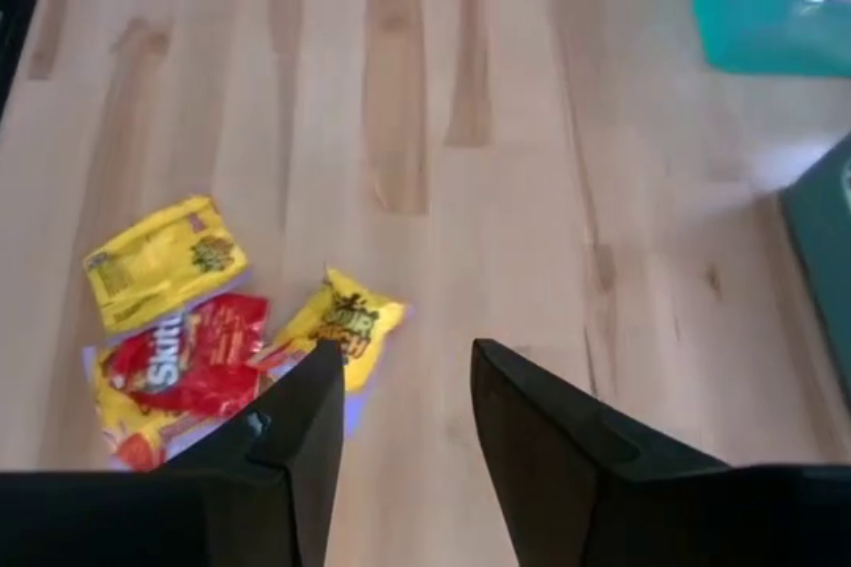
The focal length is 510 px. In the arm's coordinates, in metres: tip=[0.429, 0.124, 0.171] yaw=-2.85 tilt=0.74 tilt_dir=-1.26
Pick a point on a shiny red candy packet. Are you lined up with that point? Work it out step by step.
Shiny red candy packet: pixel (175, 367)
Spot straight below the gripper: (397, 437)
Gap right in the picture ≈ -0.108 m
Gap up in the picture ≈ 0.029 m
Picture right, in the arm's axes = (cos(yaw), sin(yaw)) = (cos(-2.85), sin(-2.85)) = (-0.958, -0.287)
Picture up, in the arm's axes = (-sin(yaw), cos(yaw)) = (0.287, -0.958)
Move = gap right · picture right + gap up · picture up = -0.108 · (-0.958, -0.287) + 0.029 · (0.287, -0.958) = (0.112, 0.003) m
Target = tip + move = (0.429, 0.124) + (0.112, 0.003) = (0.541, 0.127) m
Distance to move = √(0.112² + 0.003²) = 0.112 m
Lined up (within 0.02 m)? 0.112 ≥ 0.02, so no
